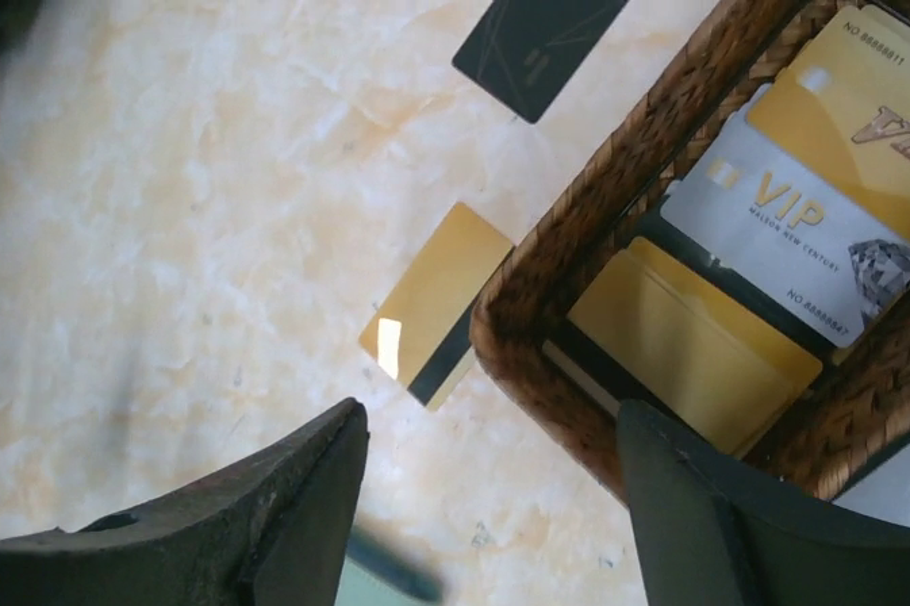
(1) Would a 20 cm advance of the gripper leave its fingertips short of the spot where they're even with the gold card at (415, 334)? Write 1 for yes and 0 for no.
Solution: 0
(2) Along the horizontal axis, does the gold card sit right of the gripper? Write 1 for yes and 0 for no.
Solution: 0
